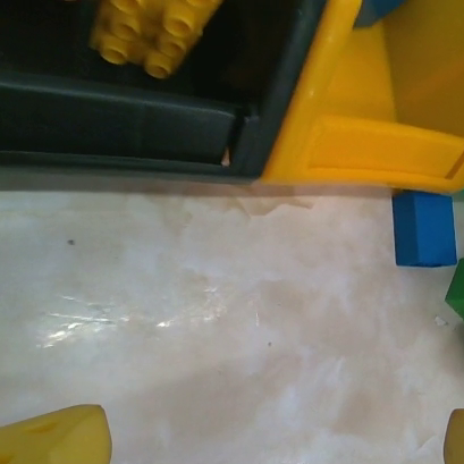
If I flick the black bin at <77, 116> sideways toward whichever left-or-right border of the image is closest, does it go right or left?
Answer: left
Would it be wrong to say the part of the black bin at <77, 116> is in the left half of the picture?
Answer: no
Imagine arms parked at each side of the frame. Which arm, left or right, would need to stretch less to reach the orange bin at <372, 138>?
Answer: right
